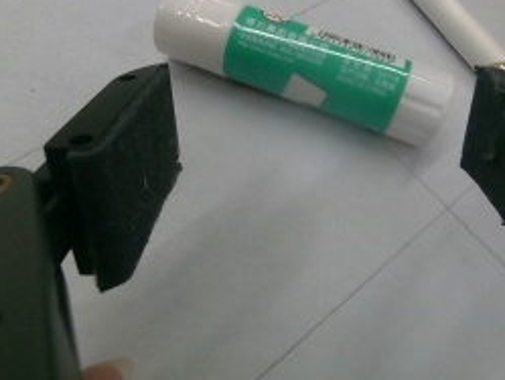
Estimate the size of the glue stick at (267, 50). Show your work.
True size ≈ 9.4 cm
Opposite edges: (159, 12), (442, 113)
Size in the image = √((442 - 159)² + (113 - 12)²) = 300 px
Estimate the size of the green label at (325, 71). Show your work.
True size ≈ 5.6 cm
Opposite edges: (230, 39), (401, 97)
Size in the image = √((401 - 230)² + (97 - 39)²) = 181 px
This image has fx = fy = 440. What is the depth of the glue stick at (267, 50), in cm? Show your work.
Depth = focal length × true size / size in the image = 440 × 9.4 / 300 = 13.8 cm
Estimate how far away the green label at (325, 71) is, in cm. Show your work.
Depth = focal length × true size / size in the image = 440 × 5.6 / 181 = 13.6 cm
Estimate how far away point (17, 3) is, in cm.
16.7
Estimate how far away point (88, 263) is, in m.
0.08
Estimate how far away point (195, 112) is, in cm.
14.9
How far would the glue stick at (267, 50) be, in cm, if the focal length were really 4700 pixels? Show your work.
Depth = focal length × true size / size in the image = 4700 × 9.4 / 300 = 147.3 cm
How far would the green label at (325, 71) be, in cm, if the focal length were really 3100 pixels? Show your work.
Depth = focal length × true size / size in the image = 3100 × 5.6 / 181 = 95.9 cm
